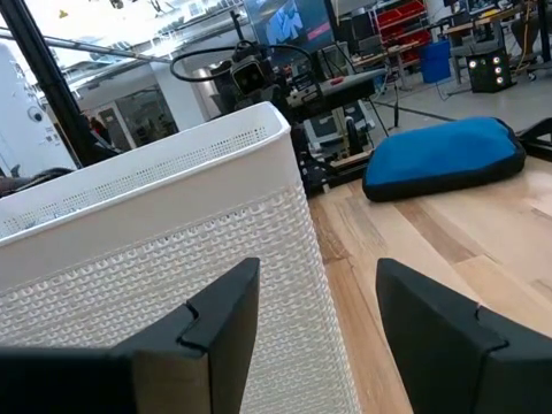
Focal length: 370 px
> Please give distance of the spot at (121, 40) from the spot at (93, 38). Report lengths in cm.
30 centimetres
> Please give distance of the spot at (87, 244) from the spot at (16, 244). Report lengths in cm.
3 centimetres
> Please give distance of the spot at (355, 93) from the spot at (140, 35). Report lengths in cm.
422 centimetres
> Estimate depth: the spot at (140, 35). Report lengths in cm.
456 centimetres
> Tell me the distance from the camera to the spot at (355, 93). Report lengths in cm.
120 centimetres
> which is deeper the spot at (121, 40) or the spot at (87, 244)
the spot at (121, 40)
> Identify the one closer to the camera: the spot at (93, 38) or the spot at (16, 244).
the spot at (16, 244)
